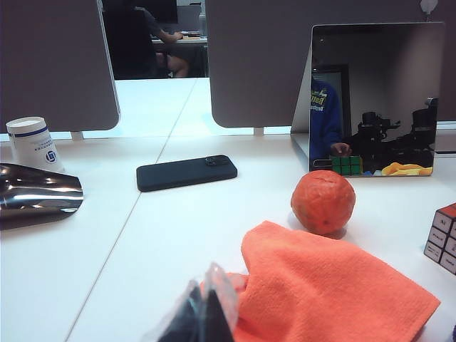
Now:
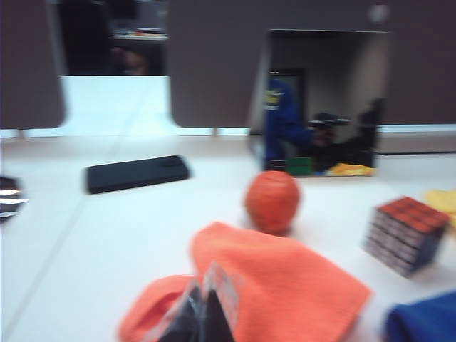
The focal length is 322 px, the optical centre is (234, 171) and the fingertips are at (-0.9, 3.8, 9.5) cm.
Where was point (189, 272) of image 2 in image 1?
[241, 271]
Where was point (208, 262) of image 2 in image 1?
[261, 262]
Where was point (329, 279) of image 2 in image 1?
[391, 285]
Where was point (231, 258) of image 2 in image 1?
[284, 259]
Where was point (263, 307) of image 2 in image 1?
[319, 311]
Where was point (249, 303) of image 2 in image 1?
[305, 306]
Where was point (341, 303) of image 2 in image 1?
[406, 312]
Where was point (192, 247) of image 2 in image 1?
[244, 247]
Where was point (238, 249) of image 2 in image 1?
[291, 250]
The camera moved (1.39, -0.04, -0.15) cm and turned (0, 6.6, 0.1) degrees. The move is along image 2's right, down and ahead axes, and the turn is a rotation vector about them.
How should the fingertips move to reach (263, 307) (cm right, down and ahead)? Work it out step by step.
Same point in image 1: (319, 311)
Lens distortion: small
Without the rotation = (319, 311) rotated by (0, -6.6, -0.1) degrees = (281, 308)
Shift in x = 281 - 263 = 18 px
Pixels from centre = 281 - 234 = 47 px
Depth = (focal length * move right - pixels from centre * move ahead) / shift = (322 * 1.39 - 47 * (-0.15)) / 18 = (447.58 - (-7.05)) / 18 = 454.63 / 18 = 25.3 cm
Right of the camera = (x - centre x) * depth / focal length = (263 - 234) * 25.3 / 322 = 2.3 cm
Down from the camera = (y - centre y) * depth / focal length = (307 - 171) * 25.3 / 322 = 10.7 cm
From the fingertips = (right, down, depth) - fingertips = (2.3, 10.7, 25.3) - (-0.9, 3.8, 9.5) = (3.2, 6.9, 15.8) cm
Between the fingers? no
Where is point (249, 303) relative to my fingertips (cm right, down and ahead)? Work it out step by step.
Same point in image 1: (305, 306)
Lens distortion: small
Without the rotation = (305, 306) rotated by (0, -6.6, -0.1) degrees = (267, 303)
Shift in x = 267 - 249 = 18 px
Pixels from centre = 267 - 234 = 33 px
Depth = (focal length * move right - pixels from centre * move ahead) / shift = (322 * 1.39 - 33 * (-0.15)) / 18 = (447.58 - (-4.95)) / 18 = 452.53 / 18 = 25.1 cm
Right of the camera = (x - centre x) * depth / focal length = (249 - 234) * 25.1 / 322 = 1.2 cm
Down from the camera = (y - centre y) * depth / focal length = (303 - 171) * 25.1 / 322 = 10.3 cm
From the fingertips = (right, down, depth) - fingertips = (1.2, 10.3, 25.1) - (-0.9, 3.8, 9.5) = (2.1, 6.5, 15.6) cm
Between the fingers? no
